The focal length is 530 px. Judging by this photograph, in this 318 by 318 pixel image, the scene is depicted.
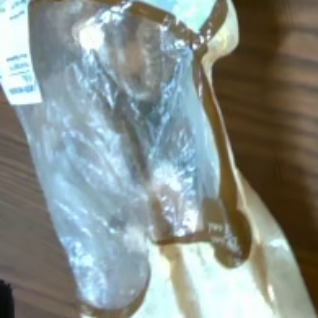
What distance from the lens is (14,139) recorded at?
0.986 ft

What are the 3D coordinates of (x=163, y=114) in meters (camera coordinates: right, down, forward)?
(0.002, -0.014, 0.169)

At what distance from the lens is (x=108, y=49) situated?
16.3cm

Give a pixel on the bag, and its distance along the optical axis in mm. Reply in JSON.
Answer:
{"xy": [136, 168], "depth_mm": 182}

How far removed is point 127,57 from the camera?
16.4 cm

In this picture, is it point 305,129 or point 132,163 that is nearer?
point 305,129

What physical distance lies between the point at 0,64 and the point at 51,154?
0.038 meters

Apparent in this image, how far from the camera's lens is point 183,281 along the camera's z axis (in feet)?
0.603

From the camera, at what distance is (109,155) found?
0.185 metres

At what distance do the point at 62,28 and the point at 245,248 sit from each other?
0.290 ft

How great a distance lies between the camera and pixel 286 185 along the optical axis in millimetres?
172

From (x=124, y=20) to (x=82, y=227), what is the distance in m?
0.086

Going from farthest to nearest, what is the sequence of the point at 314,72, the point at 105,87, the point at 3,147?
the point at 3,147
the point at 105,87
the point at 314,72

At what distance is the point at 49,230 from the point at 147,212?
134 millimetres

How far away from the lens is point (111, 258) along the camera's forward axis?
8.10 inches

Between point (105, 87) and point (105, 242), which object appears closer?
point (105, 87)

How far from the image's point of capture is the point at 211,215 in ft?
0.553

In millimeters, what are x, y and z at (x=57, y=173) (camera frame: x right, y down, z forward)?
(-35, 5, 205)
